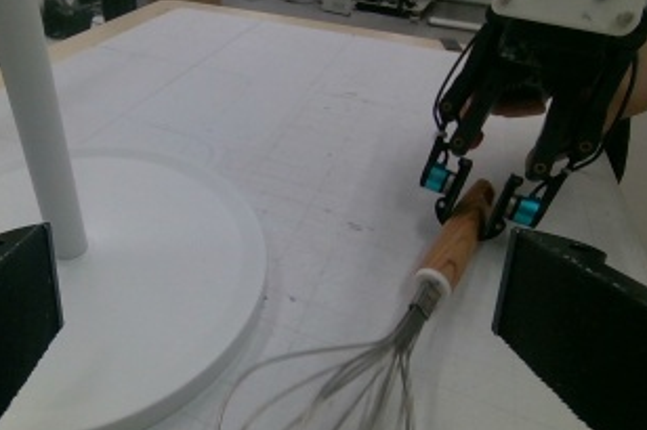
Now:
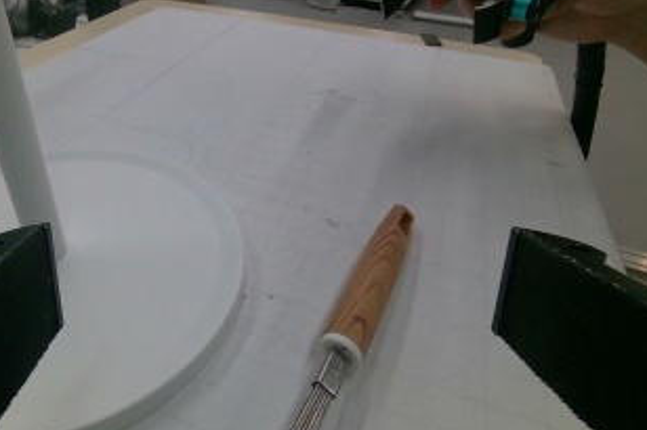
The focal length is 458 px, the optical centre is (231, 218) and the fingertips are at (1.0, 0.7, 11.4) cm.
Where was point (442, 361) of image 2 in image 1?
[469, 369]
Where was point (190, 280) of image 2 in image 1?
[210, 279]
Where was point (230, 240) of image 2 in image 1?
[251, 240]
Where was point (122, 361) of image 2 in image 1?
[140, 361]
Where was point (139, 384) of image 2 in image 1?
[158, 384]
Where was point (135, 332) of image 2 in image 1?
[153, 332]
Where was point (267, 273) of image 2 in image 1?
[289, 275]
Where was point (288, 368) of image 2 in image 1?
[310, 370]
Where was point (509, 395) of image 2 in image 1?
[540, 406]
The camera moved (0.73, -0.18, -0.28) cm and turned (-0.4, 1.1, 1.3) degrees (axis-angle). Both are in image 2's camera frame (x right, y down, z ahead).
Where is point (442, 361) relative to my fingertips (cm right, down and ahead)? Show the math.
Match in image 1: (469, 369)
Lens distortion: small
Without the rotation = (469, 369) rotated by (0.4, -1.1, -1.3) degrees = (461, 359)
Disparity in x = 461 − 442 = 19 px
Pixels from centre = 461 − 231 = 230 px
Depth = (focal length × move right − pixels from centre × move ahead) ÷ disparity = (458 × 0.73 − 230 × (-0.28)) ÷ 19 = (334.34 − (-64.4)) ÷ 19 = 398.74 ÷ 19 = 21.0 cm
Right of the camera = (x − centre x) × depth ÷ focal length = (442 − 231) × 21.0 ÷ 458 = 9.7 cm
Down from the camera = (y − centre y) × depth ÷ focal length = (361 − 218) × 21.0 ÷ 458 = 6.6 cm
Offset = (right, down, depth) − fingertips = (9.7, 6.6, 21.0) − (1.0, 0.7, 11.4) = (8.7, 5.9, 9.6) cm
Between the fingers? no
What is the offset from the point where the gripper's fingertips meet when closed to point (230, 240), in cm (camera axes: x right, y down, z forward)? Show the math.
Match in image 1: (251, 240)
Lens distortion: small
Without the rotation = (251, 240) rotated by (0.4, -1.1, -1.3) degrees = (243, 236)
Disparity in x = 243 − 230 = 13 px
Pixels from centre = 243 − 231 = 12 px
Depth = (focal length × move right − pixels from centre × move ahead) ÷ disparity = (458 × 0.73 − 12 × (-0.28)) ÷ 13 = (334.34 − (-3.36)) ÷ 13 = 337.7 ÷ 13 = 26.0 cm
Right of the camera = (x − centre x) × depth ÷ focal length = (230 − 231) × 26.0 ÷ 458 = -0.1 cm
Down from the camera = (y − centre y) × depth ÷ focal length = (240 − 218) × 26.0 ÷ 458 = 1.2 cm
Offset = (right, down, depth) − fingertips = (-0.1, 1.2, 26.0) − (1.0, 0.7, 11.4) = (-1.1, 0.5, 14.6) cm
Between the fingers? no
